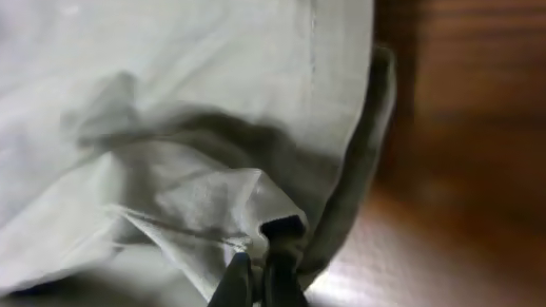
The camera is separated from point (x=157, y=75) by 17 cm.
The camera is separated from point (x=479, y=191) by 12 cm.
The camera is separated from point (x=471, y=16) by 12 cm.
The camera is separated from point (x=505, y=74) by 12 cm.
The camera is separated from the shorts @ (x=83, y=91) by 18 cm.
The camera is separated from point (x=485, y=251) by 12 cm.
